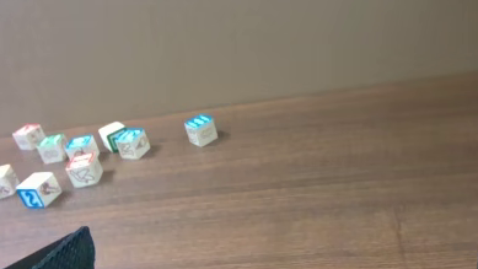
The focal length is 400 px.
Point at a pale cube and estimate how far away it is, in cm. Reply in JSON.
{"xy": [39, 189], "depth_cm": 45.9}
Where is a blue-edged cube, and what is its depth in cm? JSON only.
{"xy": [133, 143], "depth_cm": 52.7}
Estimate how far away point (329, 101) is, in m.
0.595
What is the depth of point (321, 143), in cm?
49.4
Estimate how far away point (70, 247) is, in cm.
8.5
